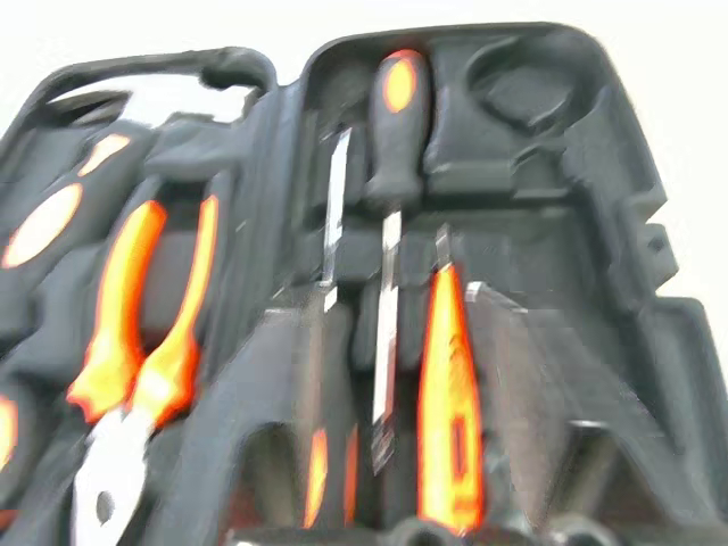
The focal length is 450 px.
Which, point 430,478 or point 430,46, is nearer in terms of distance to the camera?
point 430,478

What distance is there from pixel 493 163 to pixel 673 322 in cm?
8.4

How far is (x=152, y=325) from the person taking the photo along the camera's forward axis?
0.17m

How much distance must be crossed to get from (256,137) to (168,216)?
0.05m

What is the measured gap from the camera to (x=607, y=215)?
0.16 m

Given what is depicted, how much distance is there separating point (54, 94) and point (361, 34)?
165 millimetres

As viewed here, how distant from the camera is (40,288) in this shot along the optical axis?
0.18 metres

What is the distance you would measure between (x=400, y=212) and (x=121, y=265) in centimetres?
11.2

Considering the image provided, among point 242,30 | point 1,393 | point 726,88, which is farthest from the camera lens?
point 242,30

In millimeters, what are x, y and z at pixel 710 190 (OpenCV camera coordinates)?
(137, -33, 174)

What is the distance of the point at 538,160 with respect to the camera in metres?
0.18

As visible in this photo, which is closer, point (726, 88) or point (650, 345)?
point (650, 345)

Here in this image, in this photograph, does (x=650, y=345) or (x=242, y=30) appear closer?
(x=650, y=345)

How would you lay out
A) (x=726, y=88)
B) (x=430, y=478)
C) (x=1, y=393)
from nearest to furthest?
(x=430, y=478)
(x=1, y=393)
(x=726, y=88)

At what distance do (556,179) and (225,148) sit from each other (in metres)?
0.14

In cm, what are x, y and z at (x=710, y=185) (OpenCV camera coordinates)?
(13.7, -3.5, 17.5)

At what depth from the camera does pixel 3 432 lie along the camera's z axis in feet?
0.50

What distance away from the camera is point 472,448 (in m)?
0.13

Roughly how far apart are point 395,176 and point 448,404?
0.09 meters

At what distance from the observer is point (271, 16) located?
238 millimetres

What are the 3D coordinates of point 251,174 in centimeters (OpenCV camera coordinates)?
(-4.6, -4.2, 18.6)

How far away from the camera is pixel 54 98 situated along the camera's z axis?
23.3 centimetres

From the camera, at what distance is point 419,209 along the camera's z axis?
18.1 cm
